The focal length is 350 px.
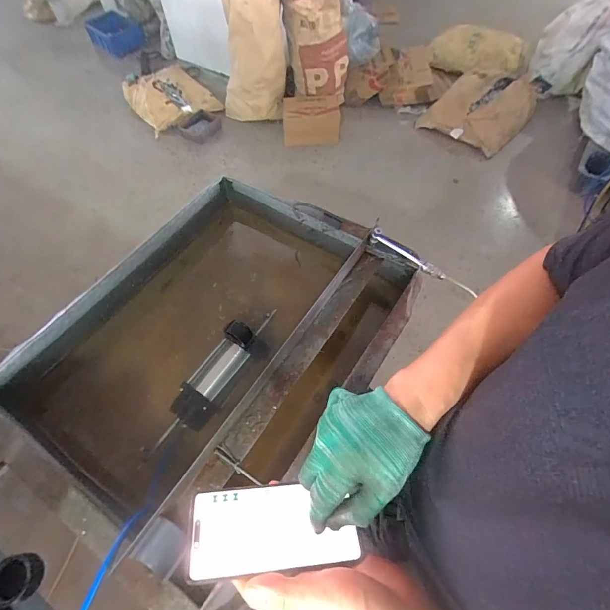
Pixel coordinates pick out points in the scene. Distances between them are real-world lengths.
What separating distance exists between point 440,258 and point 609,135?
1158 mm

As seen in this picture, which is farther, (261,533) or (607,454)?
(261,533)

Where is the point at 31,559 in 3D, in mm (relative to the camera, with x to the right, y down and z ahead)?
(-377, 351, 455)

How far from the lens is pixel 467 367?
0.34 m

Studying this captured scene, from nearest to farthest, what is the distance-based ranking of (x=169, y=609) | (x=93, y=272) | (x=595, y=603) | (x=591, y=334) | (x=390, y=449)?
(x=595, y=603) < (x=591, y=334) < (x=390, y=449) < (x=169, y=609) < (x=93, y=272)

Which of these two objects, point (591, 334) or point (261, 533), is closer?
point (591, 334)

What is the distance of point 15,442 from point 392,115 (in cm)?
263.1

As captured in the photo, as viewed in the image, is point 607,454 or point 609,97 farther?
point 609,97

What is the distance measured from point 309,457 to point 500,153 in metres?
2.52

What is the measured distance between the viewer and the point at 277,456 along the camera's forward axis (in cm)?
81.7

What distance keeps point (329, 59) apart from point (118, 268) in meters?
2.14

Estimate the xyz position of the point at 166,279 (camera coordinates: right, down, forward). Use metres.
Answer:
(-0.358, -0.062, 0.895)

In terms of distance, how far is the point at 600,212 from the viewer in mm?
1493

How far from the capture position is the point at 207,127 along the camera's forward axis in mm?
2339

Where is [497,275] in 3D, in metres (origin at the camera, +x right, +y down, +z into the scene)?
(0.962, -0.143, 1.777)

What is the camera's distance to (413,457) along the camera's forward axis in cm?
30.6

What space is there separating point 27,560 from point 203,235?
0.70 m

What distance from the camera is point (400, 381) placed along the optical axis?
1.160 feet

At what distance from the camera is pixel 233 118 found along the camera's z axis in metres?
2.58

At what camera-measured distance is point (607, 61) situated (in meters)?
2.05

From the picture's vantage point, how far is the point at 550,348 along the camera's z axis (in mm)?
236

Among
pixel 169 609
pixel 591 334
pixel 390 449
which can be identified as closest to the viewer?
pixel 591 334

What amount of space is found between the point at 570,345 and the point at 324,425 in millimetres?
199
